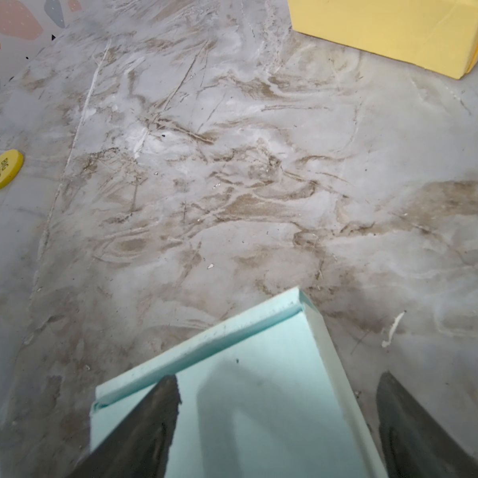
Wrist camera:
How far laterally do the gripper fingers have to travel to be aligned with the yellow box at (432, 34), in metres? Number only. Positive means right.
0.096
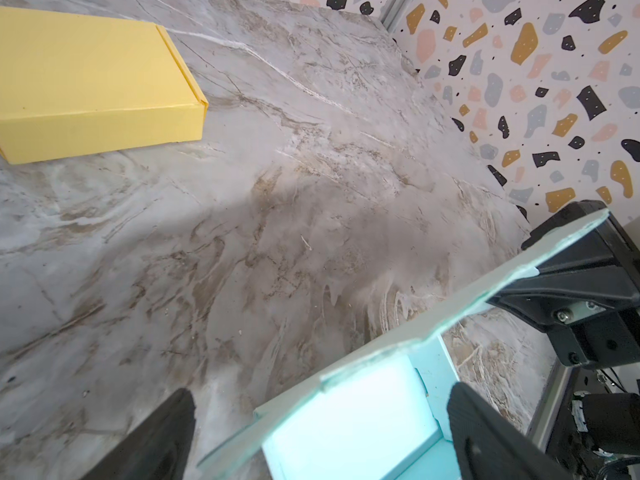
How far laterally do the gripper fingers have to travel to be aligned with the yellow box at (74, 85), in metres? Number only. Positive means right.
-0.185
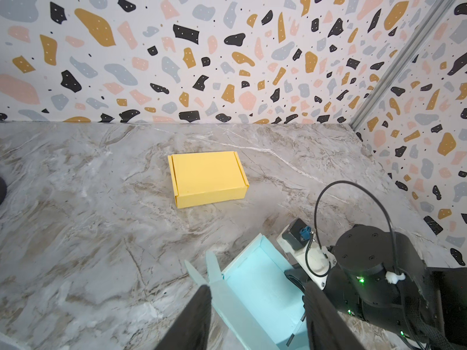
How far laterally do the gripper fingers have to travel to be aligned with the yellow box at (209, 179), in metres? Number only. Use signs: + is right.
-0.096
